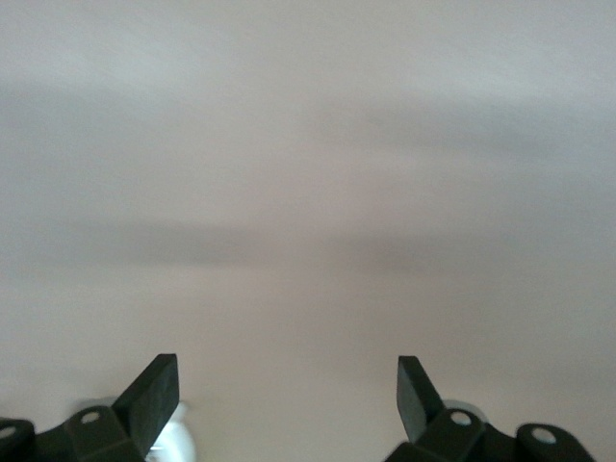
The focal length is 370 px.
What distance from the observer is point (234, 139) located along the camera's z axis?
0.271 meters

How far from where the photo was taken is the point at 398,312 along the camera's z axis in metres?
0.324

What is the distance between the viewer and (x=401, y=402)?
14.2cm

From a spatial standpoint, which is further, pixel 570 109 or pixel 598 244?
pixel 598 244

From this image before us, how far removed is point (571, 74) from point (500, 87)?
0.049 m

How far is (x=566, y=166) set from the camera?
0.282 meters

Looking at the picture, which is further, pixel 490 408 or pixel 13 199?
pixel 490 408

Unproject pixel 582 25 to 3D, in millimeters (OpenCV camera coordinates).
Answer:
(183, -141, 250)

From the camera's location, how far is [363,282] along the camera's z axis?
0.313 metres

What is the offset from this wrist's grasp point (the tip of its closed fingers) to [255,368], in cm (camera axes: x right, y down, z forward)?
(-4.1, 6.0, 17.7)

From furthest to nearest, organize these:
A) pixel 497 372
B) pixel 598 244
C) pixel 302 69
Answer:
pixel 497 372 > pixel 598 244 > pixel 302 69

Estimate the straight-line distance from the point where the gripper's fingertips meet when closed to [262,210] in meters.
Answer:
0.152

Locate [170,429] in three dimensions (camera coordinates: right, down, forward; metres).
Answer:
(-0.129, 0.179, 0.340)

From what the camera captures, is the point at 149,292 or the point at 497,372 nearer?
the point at 149,292

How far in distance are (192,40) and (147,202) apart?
12.1cm

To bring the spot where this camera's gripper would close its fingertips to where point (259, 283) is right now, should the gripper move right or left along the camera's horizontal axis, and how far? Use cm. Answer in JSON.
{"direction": "left", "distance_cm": 3.3}

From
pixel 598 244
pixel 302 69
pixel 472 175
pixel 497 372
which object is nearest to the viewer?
pixel 302 69

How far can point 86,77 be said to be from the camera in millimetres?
255

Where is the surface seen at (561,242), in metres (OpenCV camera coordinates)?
(0.206, 0.006, 0.304)

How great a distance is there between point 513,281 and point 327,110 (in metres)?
0.212

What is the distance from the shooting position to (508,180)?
28.5 centimetres

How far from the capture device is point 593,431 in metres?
0.377

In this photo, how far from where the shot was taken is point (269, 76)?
25.7 centimetres

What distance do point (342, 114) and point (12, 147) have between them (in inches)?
9.51

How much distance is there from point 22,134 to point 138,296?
0.484 ft

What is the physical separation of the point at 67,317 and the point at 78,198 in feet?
0.361

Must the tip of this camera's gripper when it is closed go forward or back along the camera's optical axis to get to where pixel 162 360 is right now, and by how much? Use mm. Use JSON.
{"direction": "back", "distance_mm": 23}
